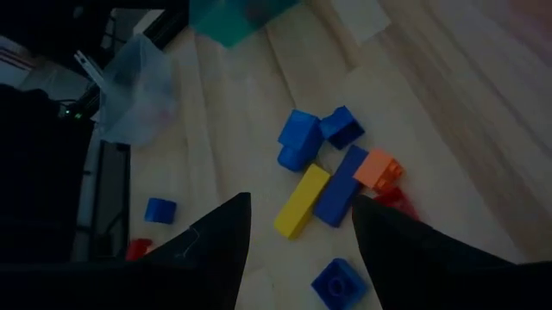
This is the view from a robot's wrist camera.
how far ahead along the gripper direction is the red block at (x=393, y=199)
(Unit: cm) ~9.7 centimetres
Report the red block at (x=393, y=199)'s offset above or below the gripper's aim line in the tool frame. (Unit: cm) Down 5.3 centimetres
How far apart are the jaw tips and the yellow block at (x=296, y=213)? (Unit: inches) ~6.6 inches
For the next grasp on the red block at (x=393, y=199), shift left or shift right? Right
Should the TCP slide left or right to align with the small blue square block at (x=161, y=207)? Left
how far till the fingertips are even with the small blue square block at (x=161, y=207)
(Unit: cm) ~23.3 centimetres
